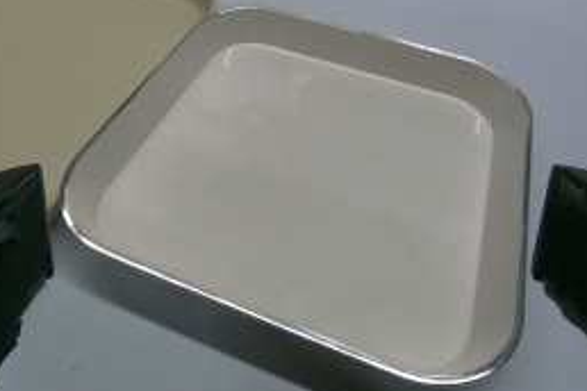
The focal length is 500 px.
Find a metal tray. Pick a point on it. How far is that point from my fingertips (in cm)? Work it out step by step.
Where the fingertips would meet: at (286, 180), depth ≈ 11.2 cm
Metal tray: at (296, 180), depth ≈ 19.7 cm
Ahead = object depth - fingertip depth = 19.7 - 11.2 = 8.5 cm
Right of the fingertips ≈ 1.1 cm
Down from the fingertips ≈ 0.5 cm
Total distance = √(ahead² + right² + down²) = √(8.5² + 1.1² + 0.5²) = 8.6 cm
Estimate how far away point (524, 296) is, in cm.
15.8
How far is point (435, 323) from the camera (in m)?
0.16
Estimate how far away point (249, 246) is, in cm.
17.7
